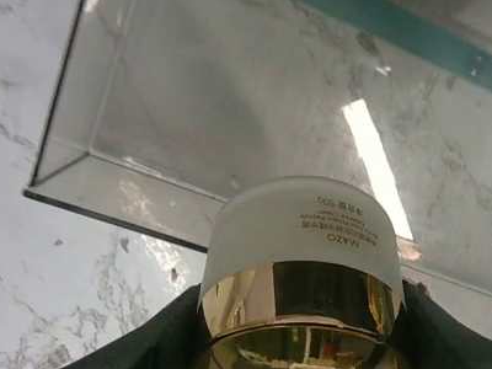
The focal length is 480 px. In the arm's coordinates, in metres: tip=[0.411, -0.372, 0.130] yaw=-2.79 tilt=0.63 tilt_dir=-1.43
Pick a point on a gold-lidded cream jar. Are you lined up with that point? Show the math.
Gold-lidded cream jar: at (301, 304)
Spot straight below the gripper: (305, 295)
Error right in the image ≈ -0.006 m
Error up in the image ≈ 0.015 m
Image right, in the arm's axes = (cos(yaw), sin(yaw)) = (cos(-2.79), sin(-2.79)) = (-0.939, -0.344)
Image up, in the arm's axes = (-sin(yaw), cos(yaw)) = (0.344, -0.939)
Move = error right × image right + error up × image up = -0.006 × (-0.939, -0.344) + 0.015 × (0.344, -0.939) = (0.011, -0.012) m
New position = tip + move = (0.411, -0.372) + (0.011, -0.012) = (0.422, -0.384) m
Length of the move = √(0.011² + (-0.012)²) = 0.016 m
Lined up (within 0.02 m)? 0.016 < 0.02, so yes
